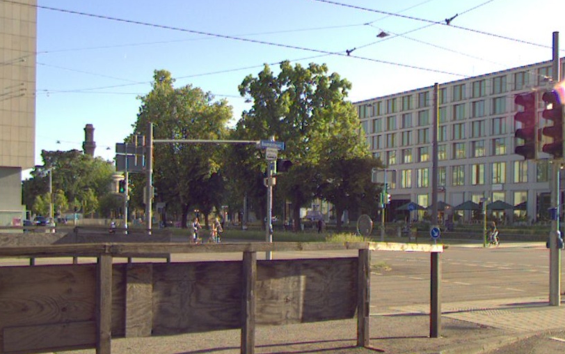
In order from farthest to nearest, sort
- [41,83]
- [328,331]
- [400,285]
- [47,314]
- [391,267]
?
[41,83], [391,267], [400,285], [328,331], [47,314]

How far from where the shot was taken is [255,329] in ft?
26.2

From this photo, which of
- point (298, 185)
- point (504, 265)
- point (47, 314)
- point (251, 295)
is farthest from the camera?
point (298, 185)

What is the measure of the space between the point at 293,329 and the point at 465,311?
3432mm

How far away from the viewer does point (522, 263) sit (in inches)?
865

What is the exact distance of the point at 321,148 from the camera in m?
58.8

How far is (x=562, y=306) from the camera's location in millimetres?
10891

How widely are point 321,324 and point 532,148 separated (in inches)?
205

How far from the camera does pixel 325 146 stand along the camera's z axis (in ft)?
193

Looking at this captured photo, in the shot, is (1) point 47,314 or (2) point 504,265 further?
(2) point 504,265

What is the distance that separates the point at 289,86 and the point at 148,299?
60816 mm

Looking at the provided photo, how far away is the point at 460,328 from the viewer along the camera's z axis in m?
8.32

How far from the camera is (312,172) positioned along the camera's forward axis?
6310 cm

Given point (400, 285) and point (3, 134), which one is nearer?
point (400, 285)

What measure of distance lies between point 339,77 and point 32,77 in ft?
118

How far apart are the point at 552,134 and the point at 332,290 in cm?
604

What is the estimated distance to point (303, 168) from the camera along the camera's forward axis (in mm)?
62838

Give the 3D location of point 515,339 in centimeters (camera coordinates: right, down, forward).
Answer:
(275, 186, 820)

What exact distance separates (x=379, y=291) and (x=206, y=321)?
24.7ft

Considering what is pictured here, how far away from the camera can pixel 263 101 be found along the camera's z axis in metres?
67.1

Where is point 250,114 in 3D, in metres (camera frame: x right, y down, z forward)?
(-3.48, -6.23, 72.07)

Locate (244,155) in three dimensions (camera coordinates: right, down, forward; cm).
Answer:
(-398, -207, 7030)

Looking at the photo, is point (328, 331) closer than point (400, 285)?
Yes
